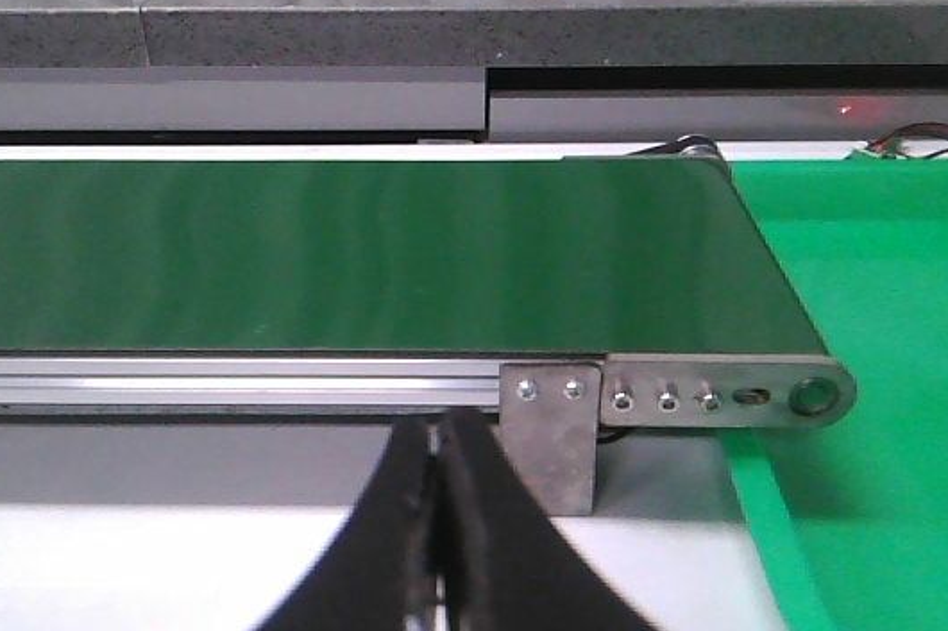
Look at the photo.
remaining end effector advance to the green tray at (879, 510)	0.167 m
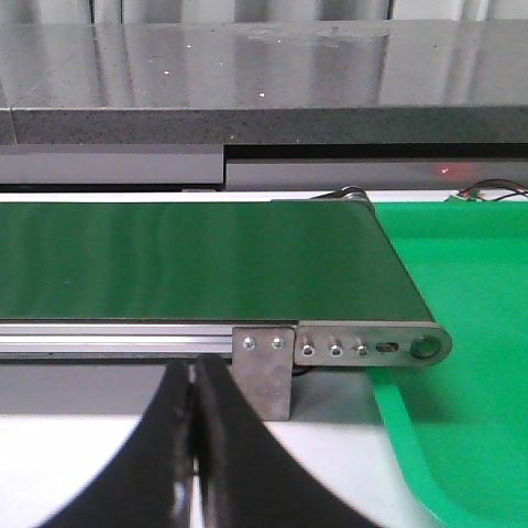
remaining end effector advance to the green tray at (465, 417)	0.167 m
